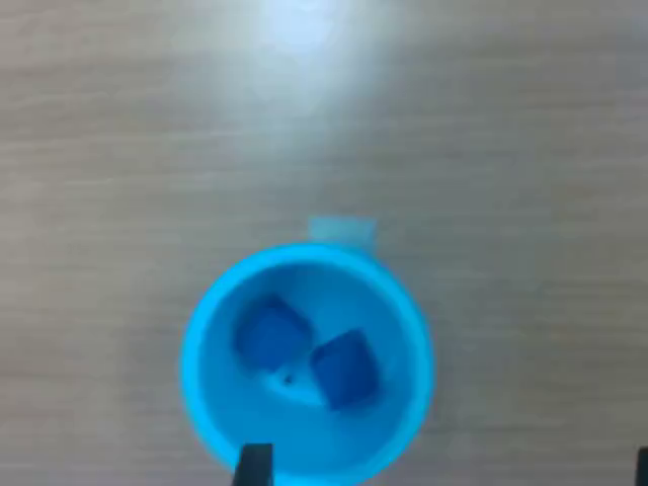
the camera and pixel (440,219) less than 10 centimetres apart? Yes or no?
no

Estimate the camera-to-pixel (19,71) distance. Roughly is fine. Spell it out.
thirty-two centimetres

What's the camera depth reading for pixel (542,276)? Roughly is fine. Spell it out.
thirty centimetres

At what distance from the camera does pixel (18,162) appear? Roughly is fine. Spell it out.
thirty-two centimetres

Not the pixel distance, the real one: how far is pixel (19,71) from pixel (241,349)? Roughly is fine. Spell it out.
eighteen centimetres

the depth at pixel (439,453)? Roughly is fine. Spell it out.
thirty-two centimetres

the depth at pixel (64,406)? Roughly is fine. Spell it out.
thirty-four centimetres

